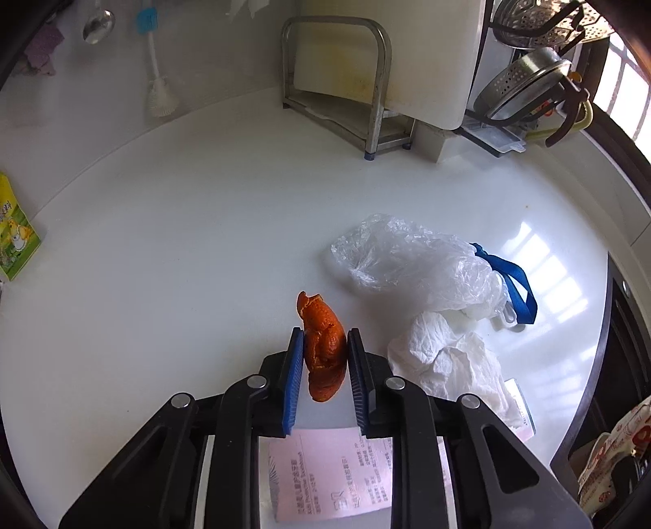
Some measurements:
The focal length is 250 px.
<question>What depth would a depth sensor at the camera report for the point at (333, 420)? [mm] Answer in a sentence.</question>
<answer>In camera coordinates, the point at (333, 420) has a depth of 132 mm.</answer>
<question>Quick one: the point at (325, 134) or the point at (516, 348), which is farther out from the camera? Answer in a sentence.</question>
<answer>When the point at (516, 348) and the point at (325, 134) are compared by camera distance, the farther is the point at (325, 134).</answer>
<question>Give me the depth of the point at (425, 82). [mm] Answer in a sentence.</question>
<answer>The photo places the point at (425, 82) at a depth of 162 mm.</answer>
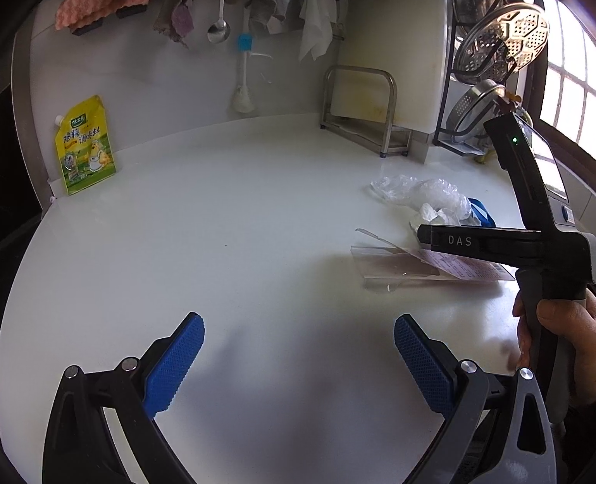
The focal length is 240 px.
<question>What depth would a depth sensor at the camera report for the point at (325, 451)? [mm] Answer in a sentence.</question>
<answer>In camera coordinates, the point at (325, 451) has a depth of 91 mm.</answer>
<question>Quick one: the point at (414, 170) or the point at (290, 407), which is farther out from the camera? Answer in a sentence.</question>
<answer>When the point at (290, 407) and the point at (414, 170) are compared by camera distance, the farther is the point at (414, 170).</answer>
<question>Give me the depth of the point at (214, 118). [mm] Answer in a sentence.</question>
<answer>The photo places the point at (214, 118) at a depth of 426 mm.</answer>
